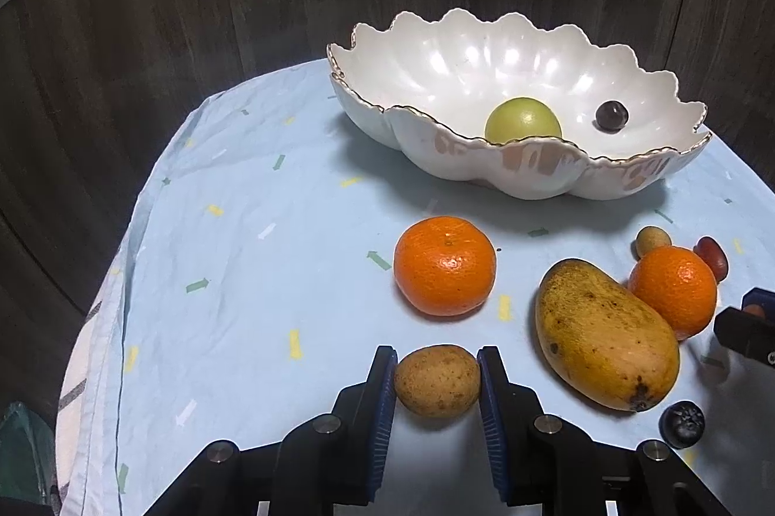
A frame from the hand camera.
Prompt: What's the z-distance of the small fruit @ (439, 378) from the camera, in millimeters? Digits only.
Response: 101

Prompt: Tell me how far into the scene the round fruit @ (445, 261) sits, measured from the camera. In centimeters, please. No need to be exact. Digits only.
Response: 14

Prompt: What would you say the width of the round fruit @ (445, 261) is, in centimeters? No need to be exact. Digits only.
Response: 4

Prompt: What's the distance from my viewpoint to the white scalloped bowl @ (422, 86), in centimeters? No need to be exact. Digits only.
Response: 30

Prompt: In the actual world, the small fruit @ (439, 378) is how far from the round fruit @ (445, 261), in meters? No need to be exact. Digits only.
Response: 0.06

